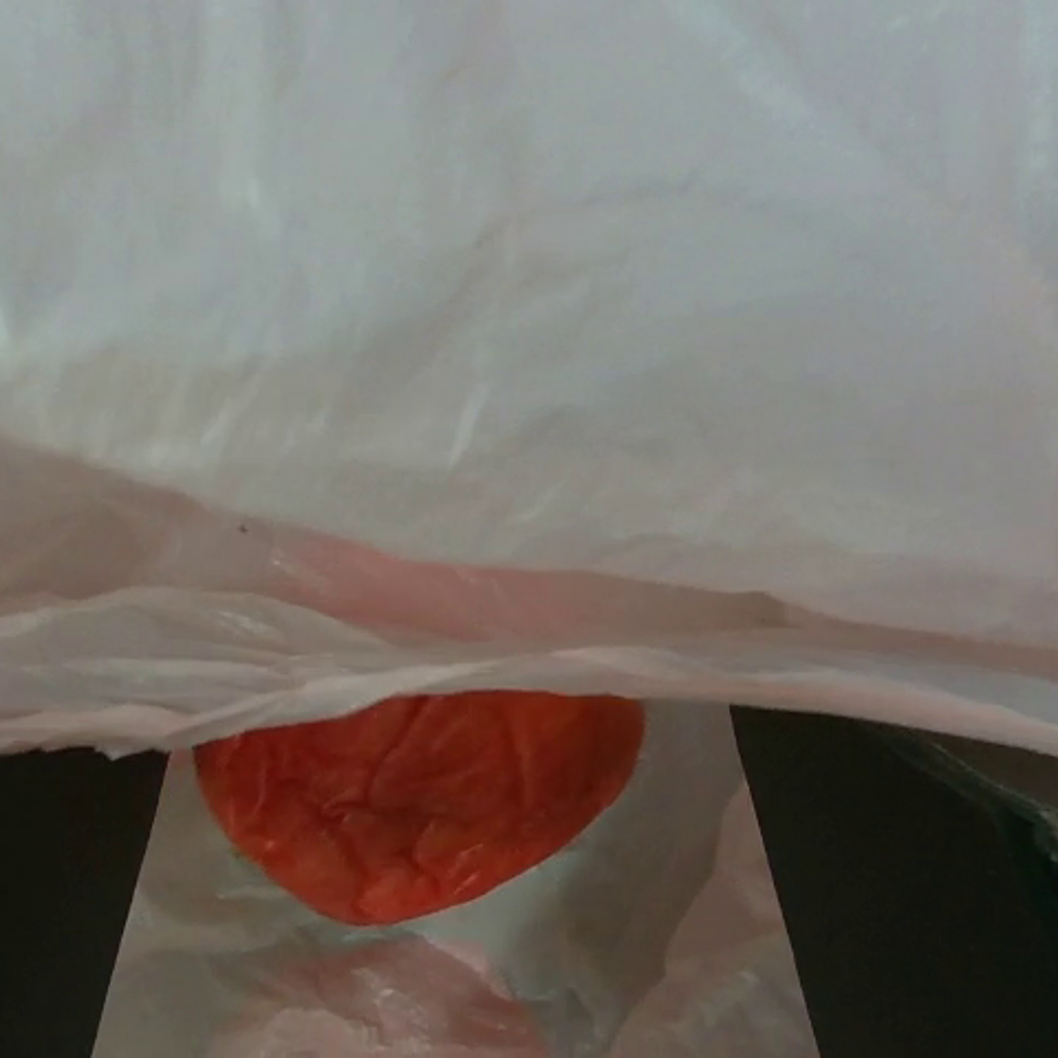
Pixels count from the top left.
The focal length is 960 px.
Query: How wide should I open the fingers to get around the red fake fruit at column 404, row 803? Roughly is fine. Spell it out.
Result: three centimetres
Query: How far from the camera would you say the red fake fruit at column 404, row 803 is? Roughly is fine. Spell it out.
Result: fourteen centimetres
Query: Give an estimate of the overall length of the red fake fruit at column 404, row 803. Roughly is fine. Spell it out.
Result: six centimetres
